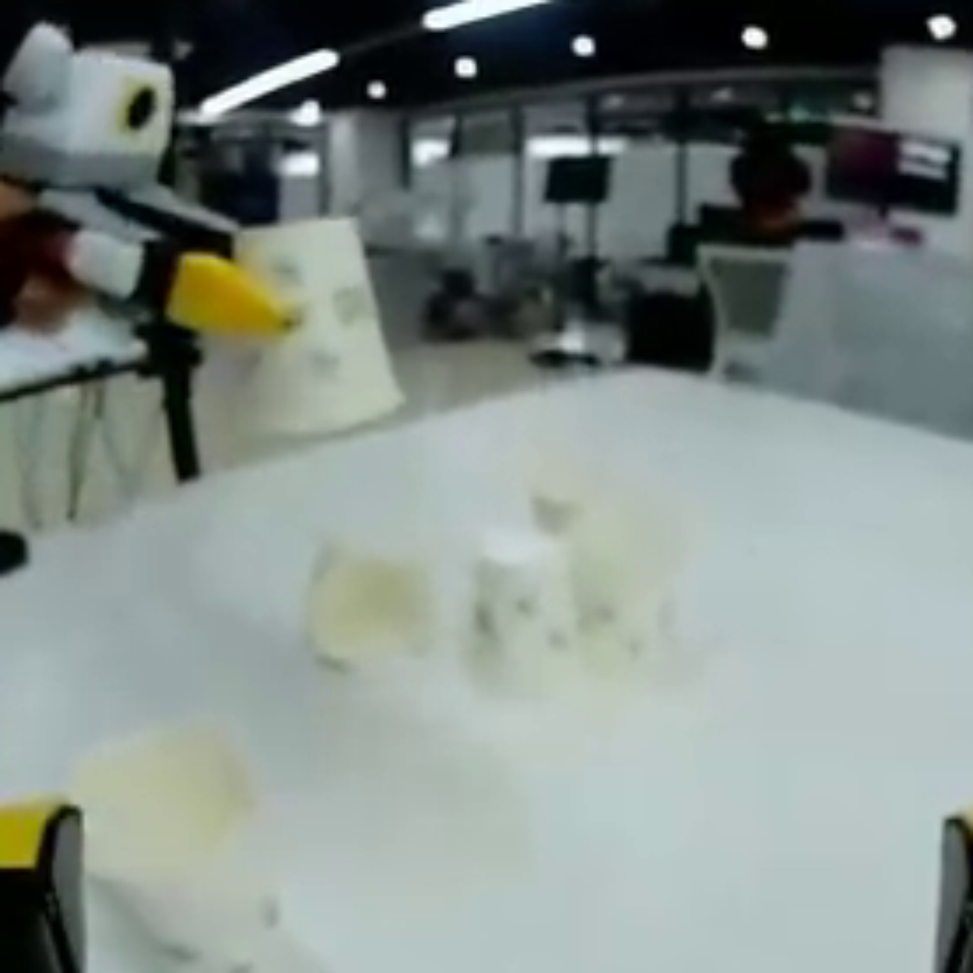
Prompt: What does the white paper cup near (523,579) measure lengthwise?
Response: about 8.8 cm

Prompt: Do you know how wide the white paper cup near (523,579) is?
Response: about 5.5 cm

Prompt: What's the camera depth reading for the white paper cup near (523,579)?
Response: about 38.3 cm

